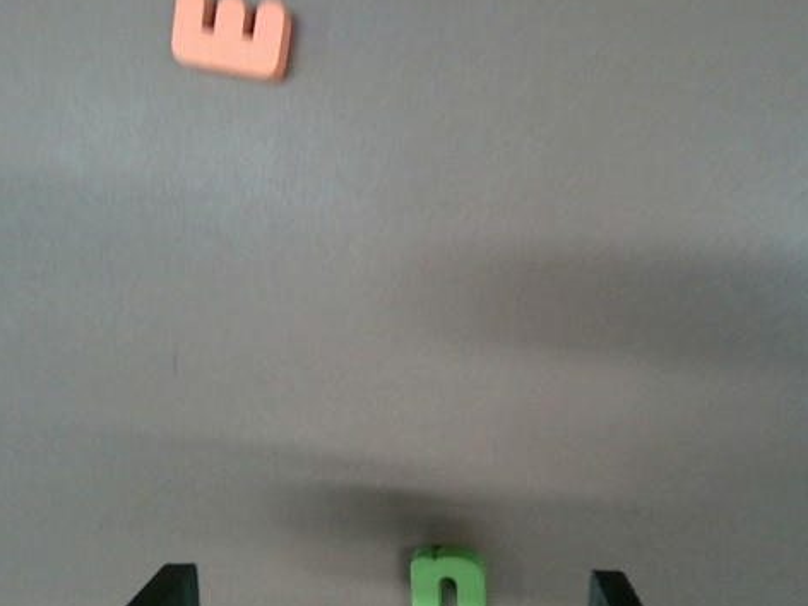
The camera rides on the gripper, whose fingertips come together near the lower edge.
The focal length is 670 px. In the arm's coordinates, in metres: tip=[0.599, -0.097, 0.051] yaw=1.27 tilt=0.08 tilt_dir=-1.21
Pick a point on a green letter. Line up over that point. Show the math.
Green letter: pixel (433, 565)
Going straight down, the gripper lands at: (416, 514)
Error right in the image ~ 0.006 m
Error up in the image ~ -0.015 m
Image right, in the arm's axes = (cos(yaw), sin(yaw)) = (cos(1.27), sin(1.27)) = (0.296, 0.955)
Image up, in the arm's axes = (-sin(yaw), cos(yaw)) = (-0.955, 0.296)
Move = error right * image right + error up * image up = 0.006 * (0.296, 0.955) + (-0.015) * (-0.955, 0.296) = (0.016, 0.001) m
Goal = tip + move = (0.599, -0.097) + (0.016, 0.001) = (0.615, -0.096) m
Distance to move = sqrt(0.016**2 + 0.001**2) = 0.016 m
Lined up already (within 0.02 m)? 0.016 < 0.02, so yes
